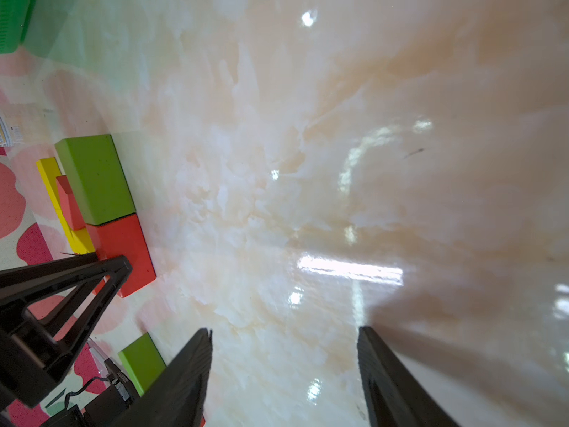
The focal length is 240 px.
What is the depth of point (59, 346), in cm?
14.1
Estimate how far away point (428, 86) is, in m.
0.07
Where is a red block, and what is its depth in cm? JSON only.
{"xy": [72, 218], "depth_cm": 28.8}
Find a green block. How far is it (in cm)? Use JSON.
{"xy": [89, 159], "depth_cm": 17.4}
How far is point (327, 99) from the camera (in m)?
0.09
